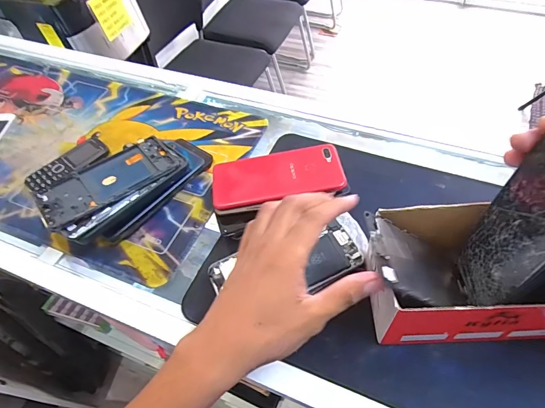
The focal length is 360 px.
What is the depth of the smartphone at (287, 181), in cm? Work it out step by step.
Opposite edges: (211, 192), (342, 165)
True span parallel to the image plane ≈ 15.8 cm
Span in pixels = √((342 - 211)² + (192 - 165)²) = 134 px
Distance from the camera = focal length × true span / span in pixels = 360 × 15.8 / 134 = 42.4 cm
